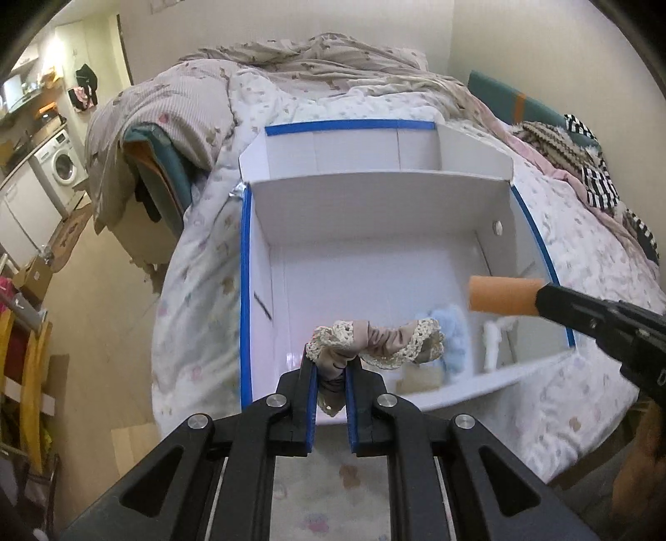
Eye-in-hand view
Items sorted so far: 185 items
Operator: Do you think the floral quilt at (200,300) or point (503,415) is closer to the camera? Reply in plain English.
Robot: Going with point (503,415).
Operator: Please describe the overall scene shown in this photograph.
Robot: A black gripper holds a piece of gathered fabric with lace trim in front of an open white box on a bed with rumpled, patterned bedding. Several items lie inside the box, and a cylindrical tan object on a black arm extends in from the right. A washing machine and wooden furniture are visible on the left side of the room.
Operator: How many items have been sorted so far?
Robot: 185 items
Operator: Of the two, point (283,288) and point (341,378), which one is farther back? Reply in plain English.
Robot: The farther one is point (283,288).
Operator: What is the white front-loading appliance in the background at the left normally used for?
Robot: It is normally used for washing clothes and other laundry.
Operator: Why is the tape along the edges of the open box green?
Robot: The tape is blue, not green.
